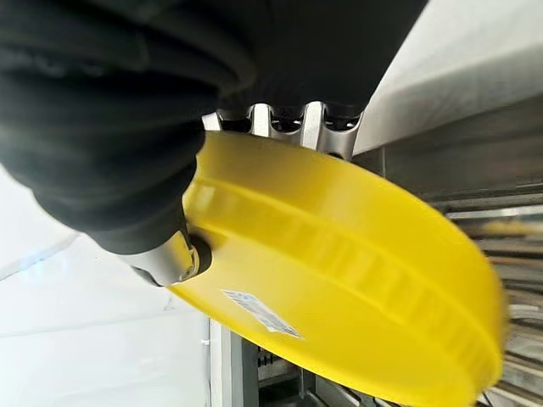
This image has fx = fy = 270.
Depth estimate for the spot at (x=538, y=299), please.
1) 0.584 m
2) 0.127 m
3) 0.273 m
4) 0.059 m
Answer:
2
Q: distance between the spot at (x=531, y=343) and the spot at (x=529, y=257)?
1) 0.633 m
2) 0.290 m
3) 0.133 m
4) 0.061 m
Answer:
4
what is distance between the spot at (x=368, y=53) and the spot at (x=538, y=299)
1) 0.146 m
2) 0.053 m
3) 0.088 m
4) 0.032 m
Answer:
1
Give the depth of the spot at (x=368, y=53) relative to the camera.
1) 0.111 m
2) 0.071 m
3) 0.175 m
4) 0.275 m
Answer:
2
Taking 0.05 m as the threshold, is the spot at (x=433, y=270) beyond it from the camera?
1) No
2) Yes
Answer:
2
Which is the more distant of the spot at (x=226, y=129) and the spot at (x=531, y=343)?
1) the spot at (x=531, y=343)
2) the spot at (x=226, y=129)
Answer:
1
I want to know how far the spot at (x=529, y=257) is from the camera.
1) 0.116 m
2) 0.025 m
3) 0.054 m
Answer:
1
